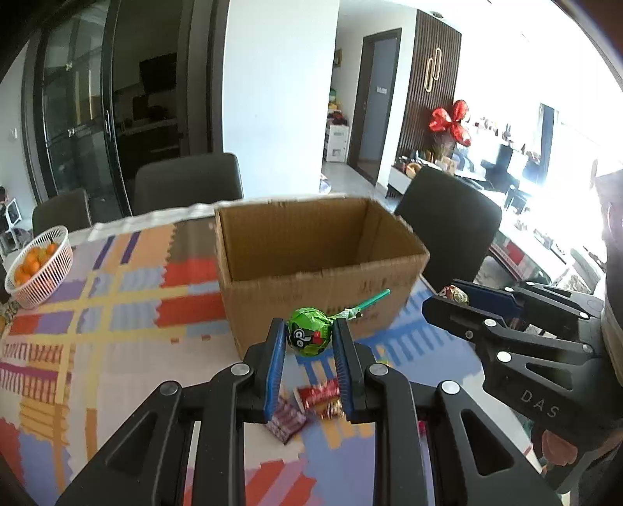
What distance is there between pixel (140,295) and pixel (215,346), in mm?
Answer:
191 mm
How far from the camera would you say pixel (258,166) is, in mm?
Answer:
1328 mm
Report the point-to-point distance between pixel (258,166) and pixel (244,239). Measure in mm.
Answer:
1153 mm
